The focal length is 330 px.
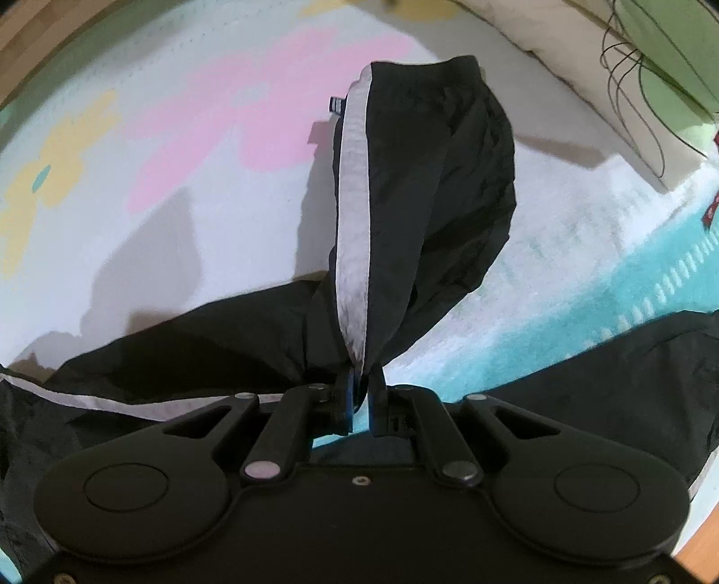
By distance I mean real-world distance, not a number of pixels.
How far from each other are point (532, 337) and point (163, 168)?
320mm

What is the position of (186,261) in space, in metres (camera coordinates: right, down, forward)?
(-0.124, -0.021, 0.217)

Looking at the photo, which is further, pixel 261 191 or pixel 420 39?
pixel 420 39

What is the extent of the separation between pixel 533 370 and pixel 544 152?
6.50 inches

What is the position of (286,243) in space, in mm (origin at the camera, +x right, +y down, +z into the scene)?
(-48, -30, 212)

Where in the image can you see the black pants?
(417, 179)

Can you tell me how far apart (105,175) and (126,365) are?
8.79 inches

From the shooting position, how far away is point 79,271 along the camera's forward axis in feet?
0.765

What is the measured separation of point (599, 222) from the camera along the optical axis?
194mm

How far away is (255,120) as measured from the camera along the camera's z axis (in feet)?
0.854

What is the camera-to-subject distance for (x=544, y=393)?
0.158 meters

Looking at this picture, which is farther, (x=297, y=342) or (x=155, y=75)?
(x=155, y=75)

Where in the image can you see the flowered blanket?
(179, 148)

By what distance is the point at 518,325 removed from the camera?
0.178 m

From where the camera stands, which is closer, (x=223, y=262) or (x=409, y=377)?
(x=409, y=377)

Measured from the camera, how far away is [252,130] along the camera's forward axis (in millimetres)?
256

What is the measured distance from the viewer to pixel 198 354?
18.5 centimetres

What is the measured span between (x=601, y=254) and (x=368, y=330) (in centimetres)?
17.3

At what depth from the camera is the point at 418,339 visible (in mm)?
181
